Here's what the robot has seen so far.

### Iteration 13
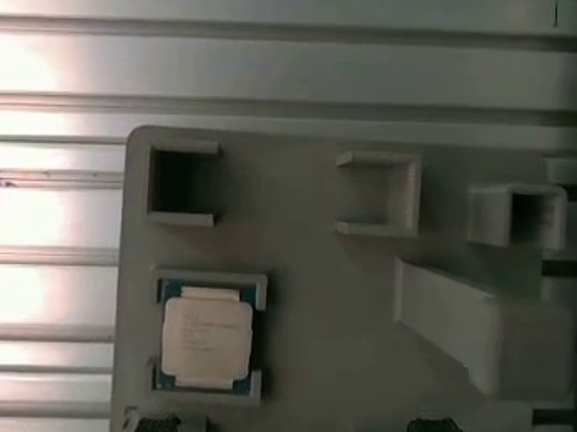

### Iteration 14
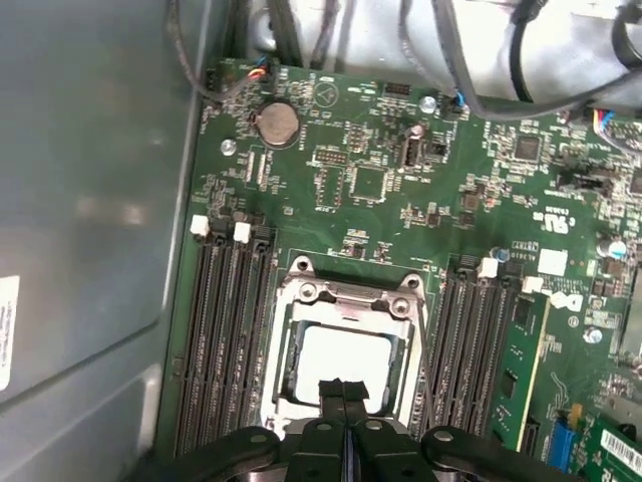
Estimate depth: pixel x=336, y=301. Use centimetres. 19.9 cm
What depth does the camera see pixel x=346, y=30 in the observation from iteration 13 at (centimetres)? 33.9 cm
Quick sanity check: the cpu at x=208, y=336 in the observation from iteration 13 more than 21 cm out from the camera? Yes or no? Yes
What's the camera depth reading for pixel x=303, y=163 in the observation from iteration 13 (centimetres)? 33.4 cm
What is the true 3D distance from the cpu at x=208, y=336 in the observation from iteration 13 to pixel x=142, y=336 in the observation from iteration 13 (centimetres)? 3.7 cm
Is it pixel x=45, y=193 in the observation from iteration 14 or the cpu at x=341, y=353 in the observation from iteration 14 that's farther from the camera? The cpu at x=341, y=353 in the observation from iteration 14
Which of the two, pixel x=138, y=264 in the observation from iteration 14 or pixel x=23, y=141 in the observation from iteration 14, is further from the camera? Pixel x=138, y=264 in the observation from iteration 14
